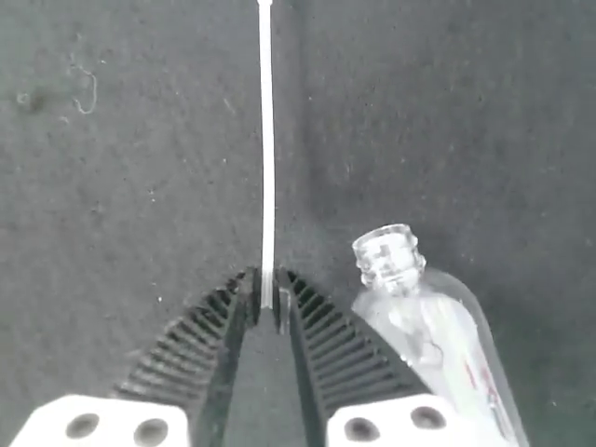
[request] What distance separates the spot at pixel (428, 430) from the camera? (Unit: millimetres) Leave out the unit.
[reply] 74
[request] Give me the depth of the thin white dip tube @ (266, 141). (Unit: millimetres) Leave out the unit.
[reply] 142
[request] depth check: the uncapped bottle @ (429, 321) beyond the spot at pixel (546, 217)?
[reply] no
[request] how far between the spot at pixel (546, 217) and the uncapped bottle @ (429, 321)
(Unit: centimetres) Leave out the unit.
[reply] 5.9
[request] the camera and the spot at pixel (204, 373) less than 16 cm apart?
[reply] yes
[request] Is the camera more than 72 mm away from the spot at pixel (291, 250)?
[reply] yes
